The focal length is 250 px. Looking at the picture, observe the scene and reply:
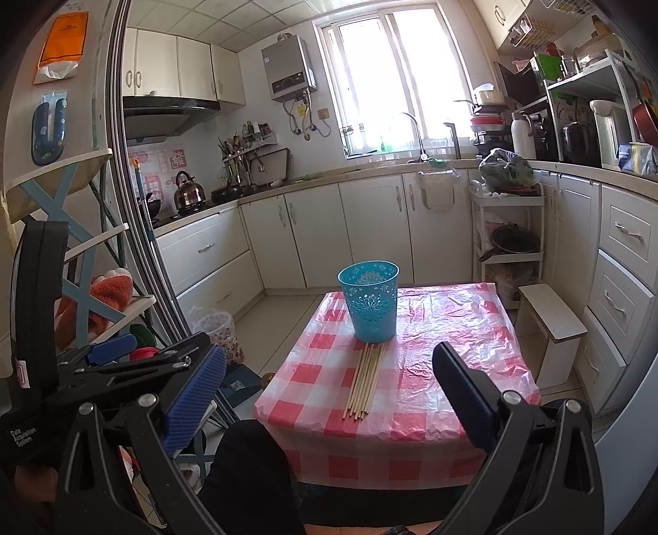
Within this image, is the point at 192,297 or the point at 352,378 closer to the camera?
the point at 352,378

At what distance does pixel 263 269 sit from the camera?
1847mm

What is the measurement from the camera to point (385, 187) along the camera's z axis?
1317 millimetres

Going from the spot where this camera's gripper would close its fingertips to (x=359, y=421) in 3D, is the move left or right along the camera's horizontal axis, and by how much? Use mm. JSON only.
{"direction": "right", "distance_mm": 48}

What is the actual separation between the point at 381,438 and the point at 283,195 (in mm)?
1474

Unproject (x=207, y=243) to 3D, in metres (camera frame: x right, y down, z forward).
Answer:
(-0.746, -0.200, 1.409)

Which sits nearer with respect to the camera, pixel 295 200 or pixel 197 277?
pixel 197 277

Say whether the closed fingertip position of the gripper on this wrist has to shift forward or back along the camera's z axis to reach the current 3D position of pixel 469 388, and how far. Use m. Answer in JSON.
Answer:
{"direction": "back", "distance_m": 0.046}

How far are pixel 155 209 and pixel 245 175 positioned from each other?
94.7cm

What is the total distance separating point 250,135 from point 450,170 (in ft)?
5.38

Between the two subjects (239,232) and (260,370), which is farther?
(239,232)

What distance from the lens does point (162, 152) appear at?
4.956ft

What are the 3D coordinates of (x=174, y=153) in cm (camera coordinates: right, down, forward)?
(-127.6, -100.8, 162.1)

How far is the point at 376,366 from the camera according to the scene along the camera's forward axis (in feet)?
1.62

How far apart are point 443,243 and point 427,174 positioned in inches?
16.81

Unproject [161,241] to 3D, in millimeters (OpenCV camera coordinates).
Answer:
(-870, -179, 1097)

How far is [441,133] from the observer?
5.054ft

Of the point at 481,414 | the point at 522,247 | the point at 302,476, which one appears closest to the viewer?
the point at 481,414

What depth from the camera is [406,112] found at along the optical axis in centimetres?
142.5

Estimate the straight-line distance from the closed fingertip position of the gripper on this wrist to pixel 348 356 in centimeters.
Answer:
43.7

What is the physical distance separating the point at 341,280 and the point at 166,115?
1.63 meters

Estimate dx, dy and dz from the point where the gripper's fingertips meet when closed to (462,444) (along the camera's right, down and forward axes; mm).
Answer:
(203, 224, 158)

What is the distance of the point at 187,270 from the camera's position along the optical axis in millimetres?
1265

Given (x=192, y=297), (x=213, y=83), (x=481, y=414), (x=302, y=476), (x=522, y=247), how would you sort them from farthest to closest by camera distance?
(x=213, y=83) > (x=192, y=297) > (x=522, y=247) > (x=302, y=476) > (x=481, y=414)

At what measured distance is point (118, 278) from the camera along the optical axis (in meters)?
0.38

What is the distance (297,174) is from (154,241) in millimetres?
1480

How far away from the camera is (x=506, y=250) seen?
1005 millimetres
